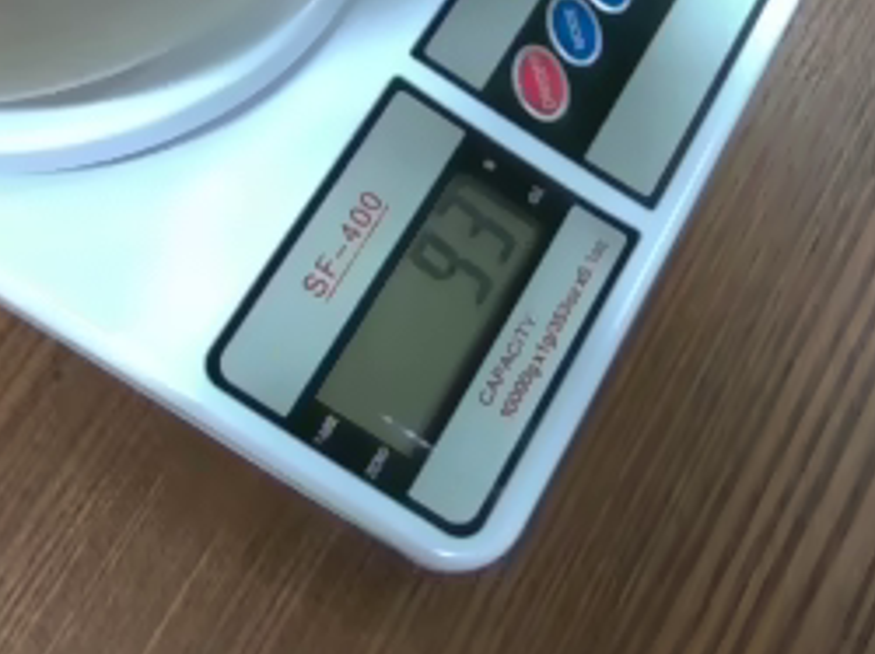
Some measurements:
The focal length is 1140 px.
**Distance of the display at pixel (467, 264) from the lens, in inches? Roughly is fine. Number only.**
8

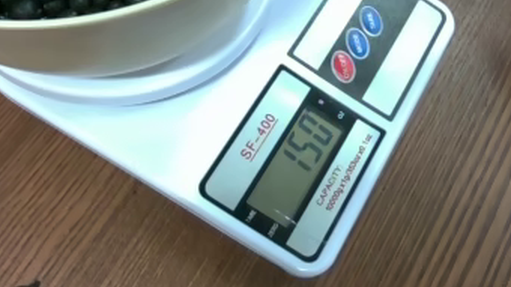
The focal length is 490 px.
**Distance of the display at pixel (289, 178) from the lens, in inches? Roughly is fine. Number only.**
8

